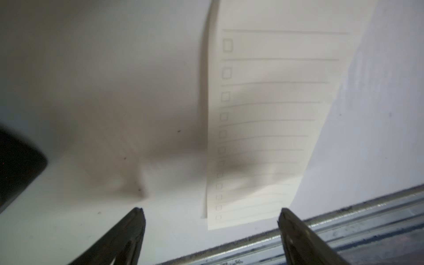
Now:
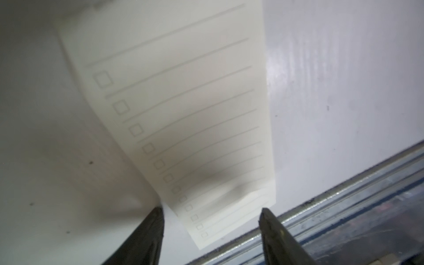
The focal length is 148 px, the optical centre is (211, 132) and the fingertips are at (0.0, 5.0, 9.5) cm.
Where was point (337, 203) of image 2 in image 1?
[375, 217]
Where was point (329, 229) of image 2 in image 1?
[360, 243]
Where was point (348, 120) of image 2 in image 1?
[405, 131]
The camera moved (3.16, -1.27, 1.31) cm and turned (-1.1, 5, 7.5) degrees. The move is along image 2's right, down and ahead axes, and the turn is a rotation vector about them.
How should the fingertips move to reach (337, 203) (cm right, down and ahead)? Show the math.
Match in image 1: (375, 217)
Lens distortion: small
With the camera's turn undone = (375, 217) rotated by (1.1, -5, -7.5) degrees = (356, 187)
Disparity in x = 356 − 337 = 19 px
Pixels from centre = 356 − 211 = 145 px
Depth = (focal length × move right − pixels from centre × move ahead) / disparity = (148 × 3.16 − 145 × 1.31) / 19 = (467.68 − 189.95) / 19 = 277.73 / 19 = 14.6 cm
Right of the camera ≈ 12.5 cm
Down from the camera ≈ 6.6 cm
Offset = (right, down, depth) − fingertips = (12.5, 6.6, 14.6) − (0.0, 5.0, 9.5) = (12.5, 1.6, 5.1) cm
Between the fingers? no
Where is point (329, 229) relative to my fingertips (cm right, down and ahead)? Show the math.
Match in image 1: (360, 243)
Lens distortion: small
With the camera's turn undone = (360, 243) rotated by (1.1, -5, -7.5) degrees = (346, 212)
Disparity in x = 346 − 329 = 17 px
Pixels from centre = 346 − 211 = 135 px
Depth = (focal length × move right − pixels from centre × move ahead) / disparity = (148 × 3.16 − 135 × 1.31) / 17 = (467.68 − 176.85) / 17 = 290.83 / 17 = 17.1 cm
Right of the camera ≈ 13.6 cm
Down from the camera ≈ 10.6 cm
Offset = (right, down, depth) − fingertips = (13.6, 10.6, 17.1) − (0.0, 5.0, 9.5) = (13.6, 5.6, 7.6) cm
Between the fingers? no
